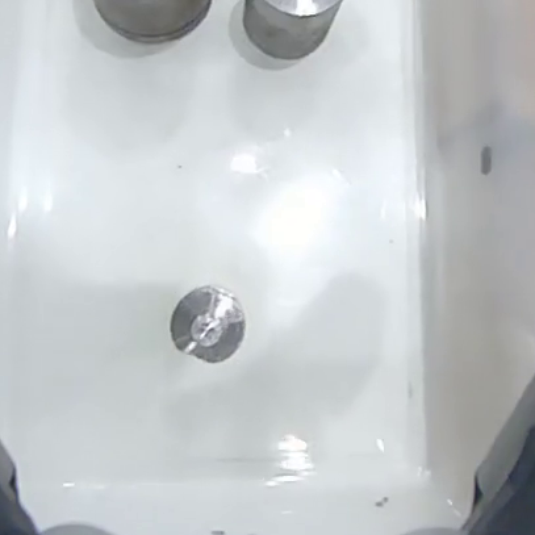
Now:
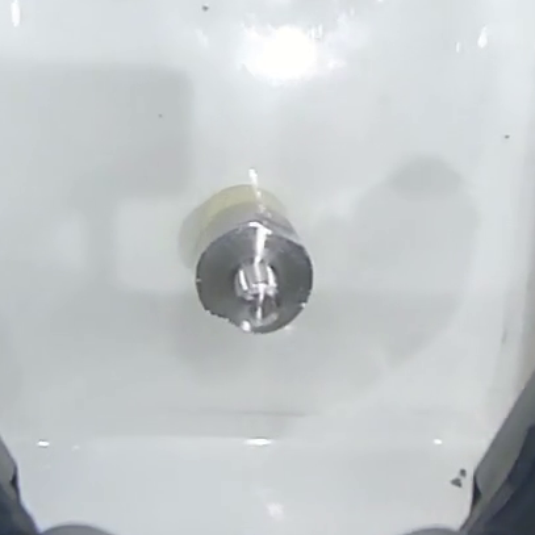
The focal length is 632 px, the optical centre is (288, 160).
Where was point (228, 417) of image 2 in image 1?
[204, 465]
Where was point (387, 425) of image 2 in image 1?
[327, 468]
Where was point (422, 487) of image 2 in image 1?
[356, 512]
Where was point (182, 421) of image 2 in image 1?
[169, 470]
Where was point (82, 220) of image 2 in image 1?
[97, 314]
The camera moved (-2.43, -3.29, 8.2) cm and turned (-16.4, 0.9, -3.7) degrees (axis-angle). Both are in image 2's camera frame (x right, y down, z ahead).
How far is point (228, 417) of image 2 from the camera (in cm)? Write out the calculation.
In image 1: (204, 465)
Lens distortion: small
With the camera's turn undone = (204, 465) rotated by (16.4, -0.9, 3.7) degrees = (189, 259)
Shift in y = 259 - 417 = -158 px
Pixels from centre = 259 - 160 = 99 px
Depth = (focal length * move down - pixels from centre * move ahead) / shift = (632 * (-3.29) - 99 * 8.2) / (-158) = (-2079.28 - 811.8) / (-158) = -2891.08 / (-158) = 18.3 cm
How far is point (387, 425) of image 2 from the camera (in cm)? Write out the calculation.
In image 1: (327, 468)
Lens distortion: small
With the camera's turn undone = (327, 468) rotated by (16.4, -0.9, 3.7) degrees = (301, 268)
Shift in y = 268 - 425 = -157 px
Pixels from centre = 268 - 160 = 108 px
Depth = (focal length * move down - pixels from centre * move ahead) / shift = (632 * (-3.29) - 108 * 8.2) / (-157) = (-2079.28 - 885.6) / (-157) = -2964.88 / (-157) = 18.9 cm
